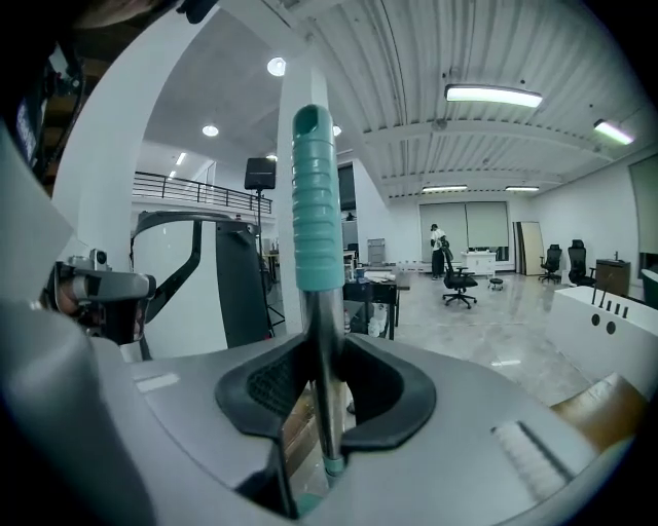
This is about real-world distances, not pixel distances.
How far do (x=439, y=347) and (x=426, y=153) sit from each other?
327.8 centimetres

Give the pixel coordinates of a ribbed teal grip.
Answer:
(316,200)

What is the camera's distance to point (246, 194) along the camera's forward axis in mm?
6316

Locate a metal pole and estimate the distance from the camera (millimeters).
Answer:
(327, 359), 86 millimeters

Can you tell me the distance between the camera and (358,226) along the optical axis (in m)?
6.03

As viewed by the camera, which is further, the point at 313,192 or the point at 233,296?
the point at 233,296

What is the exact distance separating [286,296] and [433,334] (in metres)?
1.96

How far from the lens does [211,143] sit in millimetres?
4271

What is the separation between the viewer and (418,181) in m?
3.37

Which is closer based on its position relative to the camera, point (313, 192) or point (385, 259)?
point (313, 192)

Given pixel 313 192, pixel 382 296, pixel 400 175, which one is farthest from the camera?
pixel 400 175

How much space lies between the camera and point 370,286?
44.69 inches

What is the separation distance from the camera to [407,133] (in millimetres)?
1735

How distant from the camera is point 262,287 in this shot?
0.95 meters

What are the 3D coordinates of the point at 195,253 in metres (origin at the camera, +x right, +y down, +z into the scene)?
(-0.597, -0.016, 0.571)

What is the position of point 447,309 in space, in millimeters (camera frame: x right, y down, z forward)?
(2038, 911, 2217)

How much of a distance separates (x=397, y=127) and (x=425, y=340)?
9.586 ft

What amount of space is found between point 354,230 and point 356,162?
2.84 metres

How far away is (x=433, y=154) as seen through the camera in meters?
2.39
